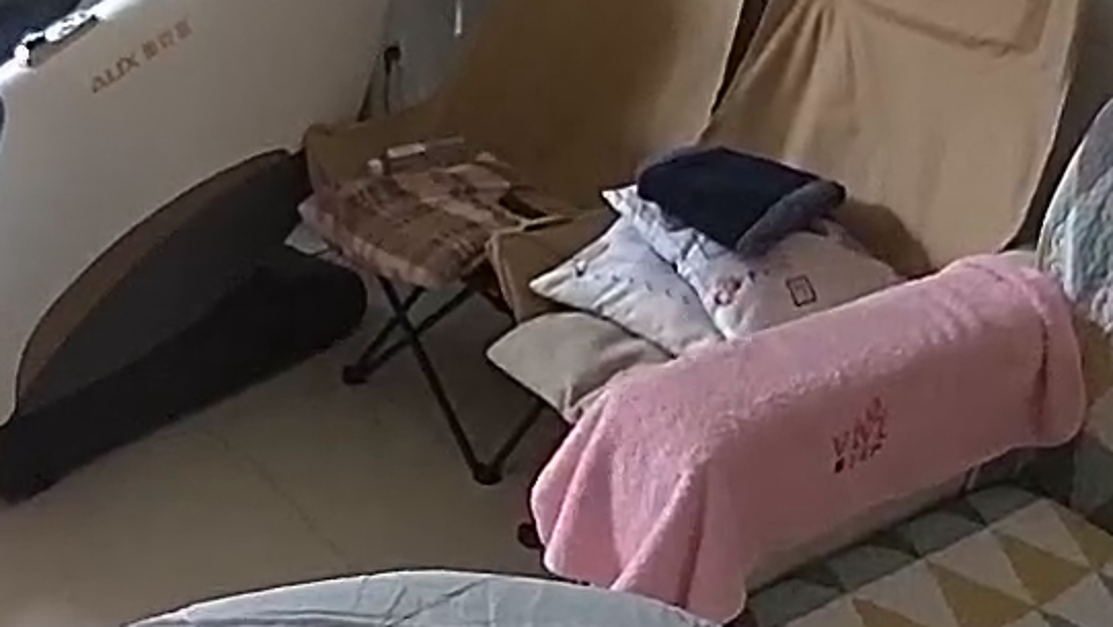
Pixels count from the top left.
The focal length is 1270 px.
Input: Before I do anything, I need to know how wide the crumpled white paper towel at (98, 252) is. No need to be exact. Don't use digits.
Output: not in frame
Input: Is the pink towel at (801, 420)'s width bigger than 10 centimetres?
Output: yes
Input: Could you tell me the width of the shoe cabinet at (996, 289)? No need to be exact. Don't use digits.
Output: not visible
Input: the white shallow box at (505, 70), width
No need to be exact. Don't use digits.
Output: no white shallow box visible
